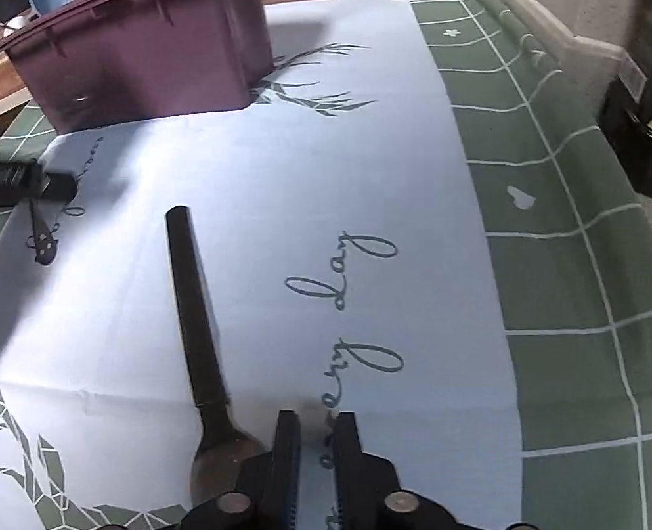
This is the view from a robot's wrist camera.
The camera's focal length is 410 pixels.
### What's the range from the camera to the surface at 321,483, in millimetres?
About 116 millimetres.

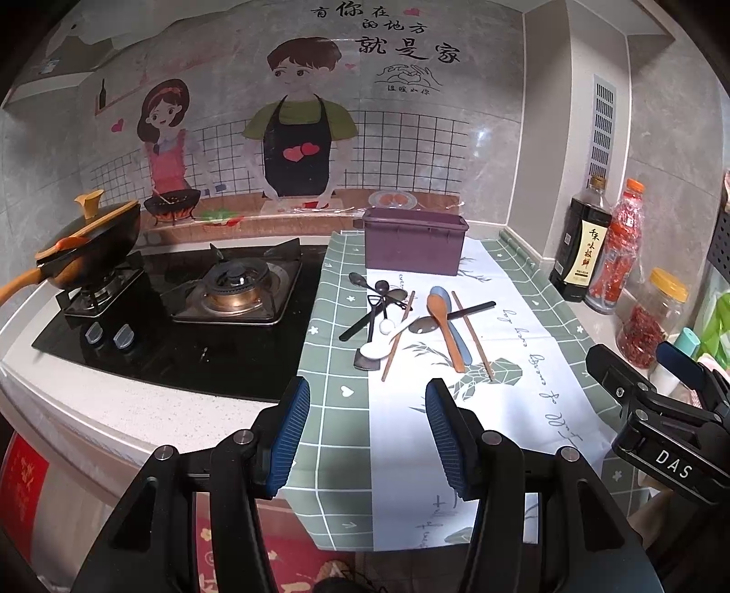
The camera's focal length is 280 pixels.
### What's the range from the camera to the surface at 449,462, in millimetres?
About 79 millimetres.

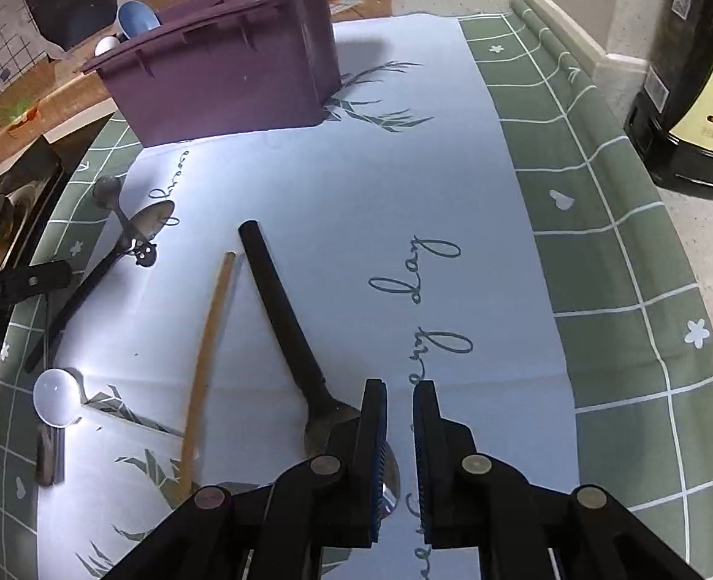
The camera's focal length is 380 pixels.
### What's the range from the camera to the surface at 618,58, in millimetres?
About 175 millimetres.

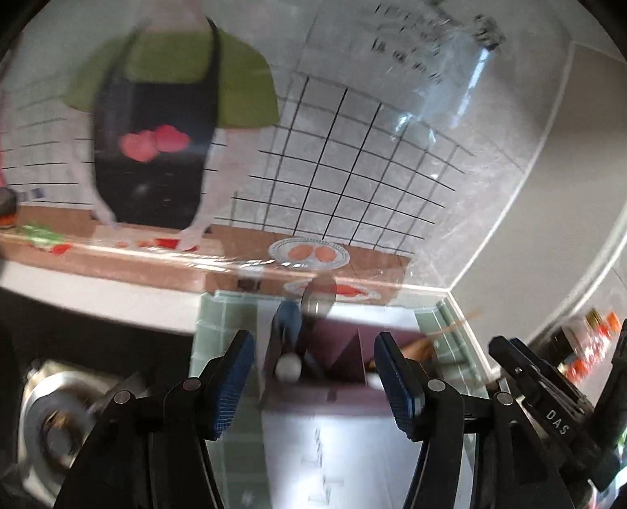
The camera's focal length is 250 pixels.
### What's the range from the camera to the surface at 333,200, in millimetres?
About 302 millimetres.

